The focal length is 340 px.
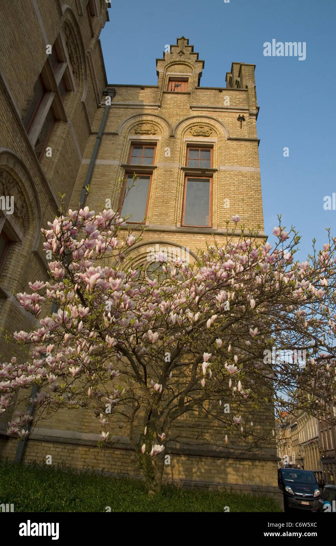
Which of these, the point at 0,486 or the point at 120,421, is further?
the point at 120,421

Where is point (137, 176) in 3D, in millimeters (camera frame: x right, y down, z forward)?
(-1165, -3693, 12754)

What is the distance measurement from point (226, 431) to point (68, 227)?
658 centimetres

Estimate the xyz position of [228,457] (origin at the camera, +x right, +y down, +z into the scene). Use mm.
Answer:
(1455, 4430, 8035)

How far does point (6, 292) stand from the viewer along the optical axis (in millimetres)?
7738

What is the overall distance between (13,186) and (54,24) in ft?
17.4

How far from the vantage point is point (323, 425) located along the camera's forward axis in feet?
162

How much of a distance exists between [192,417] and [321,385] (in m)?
3.41

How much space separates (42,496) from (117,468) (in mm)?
3895

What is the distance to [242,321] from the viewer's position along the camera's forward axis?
20.8 feet

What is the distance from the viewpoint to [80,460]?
8.07 meters

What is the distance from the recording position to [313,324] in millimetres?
6468

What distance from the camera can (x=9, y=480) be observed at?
5028 millimetres

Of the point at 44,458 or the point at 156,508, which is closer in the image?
the point at 156,508

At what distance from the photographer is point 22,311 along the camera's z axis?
8.41m

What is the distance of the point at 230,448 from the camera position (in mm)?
7473

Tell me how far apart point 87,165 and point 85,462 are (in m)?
9.97

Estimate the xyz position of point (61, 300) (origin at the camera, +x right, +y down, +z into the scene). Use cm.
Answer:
(-159, 41, 502)

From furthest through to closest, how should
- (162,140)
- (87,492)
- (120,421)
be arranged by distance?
(162,140)
(120,421)
(87,492)

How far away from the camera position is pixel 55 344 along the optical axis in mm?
6116

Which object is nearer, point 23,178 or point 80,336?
point 80,336

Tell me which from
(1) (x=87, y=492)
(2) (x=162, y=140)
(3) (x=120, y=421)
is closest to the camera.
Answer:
(1) (x=87, y=492)

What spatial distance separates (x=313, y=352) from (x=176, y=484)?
434 centimetres
